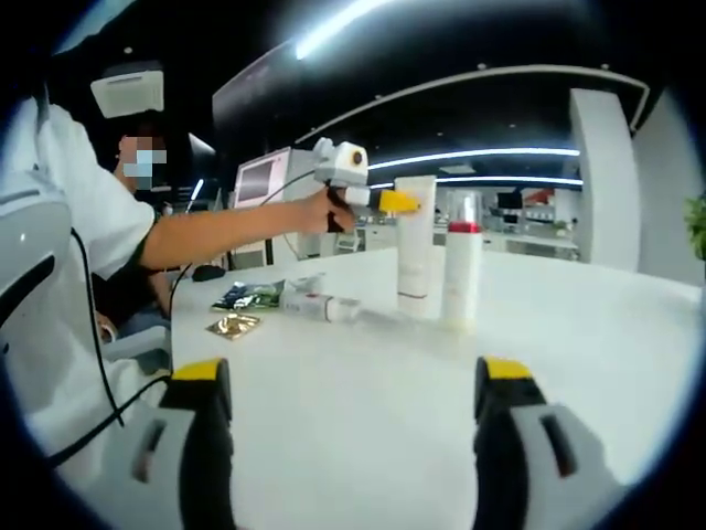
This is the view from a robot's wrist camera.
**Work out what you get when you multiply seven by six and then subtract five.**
Seven times six is 42, and subtracting five leaves 37.

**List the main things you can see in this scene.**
There are a white table, an upright white tube, a white bottle with a red band, a tube lying down, a green-and-black packet, a gold packet, hand-held grippers and people.

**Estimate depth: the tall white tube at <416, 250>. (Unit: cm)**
~28.3 cm.

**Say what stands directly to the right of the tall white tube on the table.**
A white bottle with a red band and a clear cap stands to its right.

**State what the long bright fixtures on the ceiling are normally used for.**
Lighting the room

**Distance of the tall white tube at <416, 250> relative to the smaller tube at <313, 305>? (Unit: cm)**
~15.3 cm.

